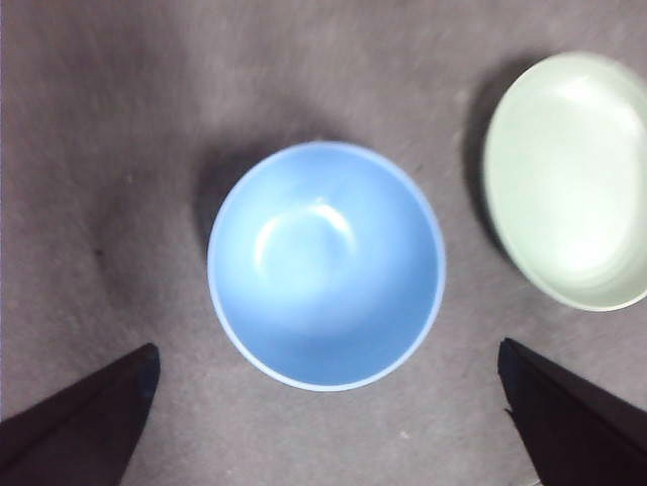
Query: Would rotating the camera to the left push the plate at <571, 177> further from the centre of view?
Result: Yes.
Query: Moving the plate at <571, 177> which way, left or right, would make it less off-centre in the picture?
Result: Left.
